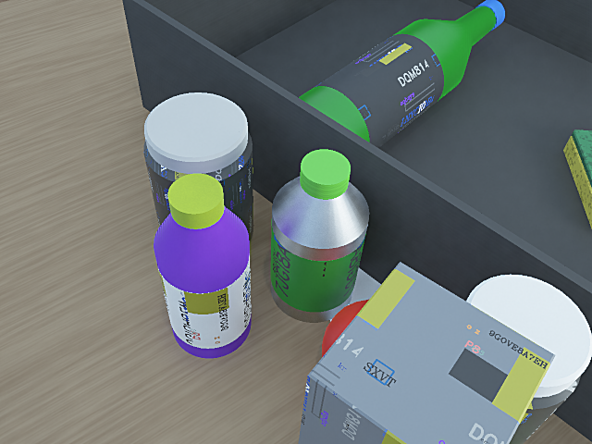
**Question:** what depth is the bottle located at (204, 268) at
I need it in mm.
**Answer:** 342 mm

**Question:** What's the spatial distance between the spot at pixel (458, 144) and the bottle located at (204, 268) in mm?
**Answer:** 320 mm

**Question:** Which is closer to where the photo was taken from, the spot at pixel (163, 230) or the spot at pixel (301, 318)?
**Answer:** the spot at pixel (163, 230)

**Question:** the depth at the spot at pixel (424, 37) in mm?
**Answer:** 543 mm

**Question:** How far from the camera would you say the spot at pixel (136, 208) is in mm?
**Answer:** 503 mm

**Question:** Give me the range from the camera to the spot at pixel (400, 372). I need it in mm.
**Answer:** 213 mm

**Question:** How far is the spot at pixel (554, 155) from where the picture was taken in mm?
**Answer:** 562 mm

